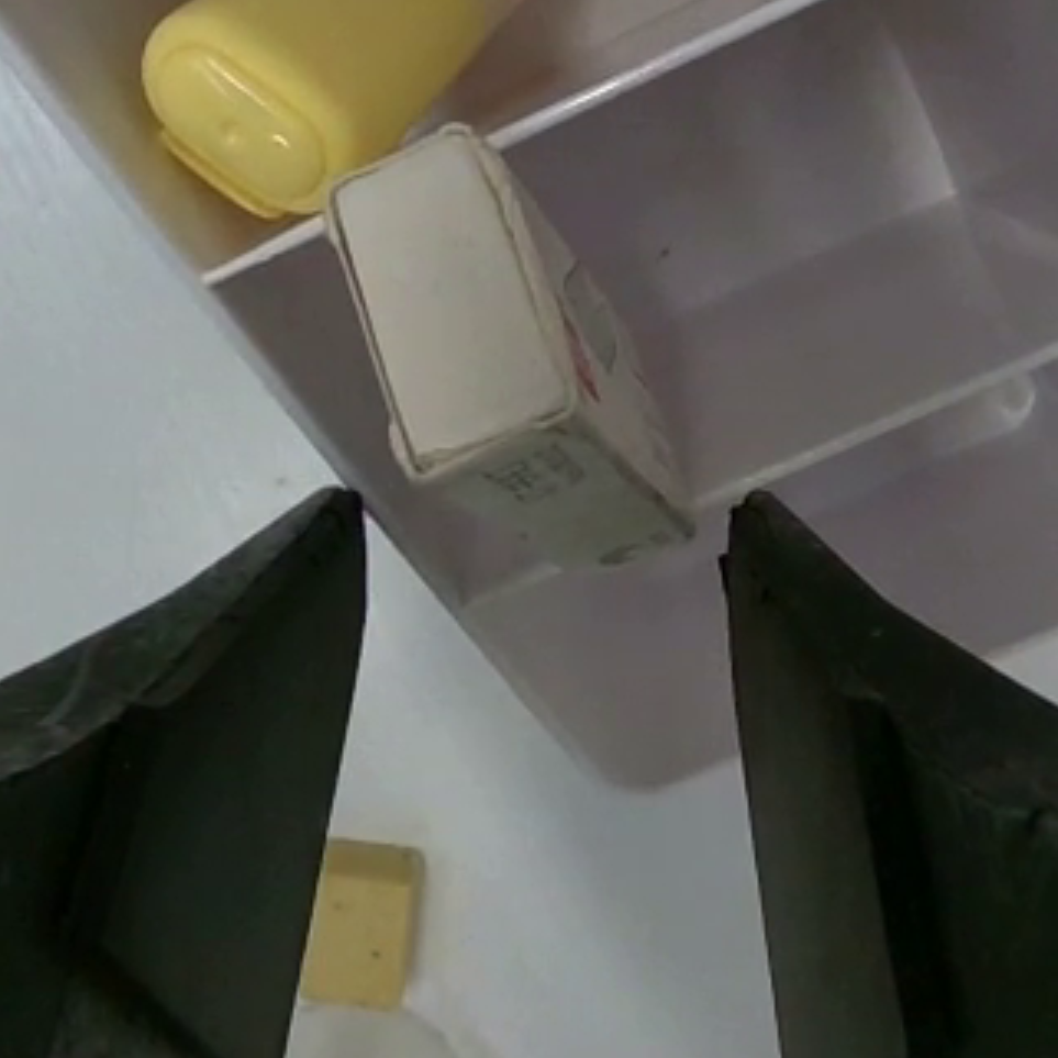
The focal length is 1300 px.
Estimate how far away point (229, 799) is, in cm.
9.4
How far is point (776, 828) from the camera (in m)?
0.104
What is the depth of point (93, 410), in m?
0.251
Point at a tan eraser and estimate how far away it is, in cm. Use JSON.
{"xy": [360, 944], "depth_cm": 26.7}
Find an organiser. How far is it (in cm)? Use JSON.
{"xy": [838, 143], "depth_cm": 23.1}
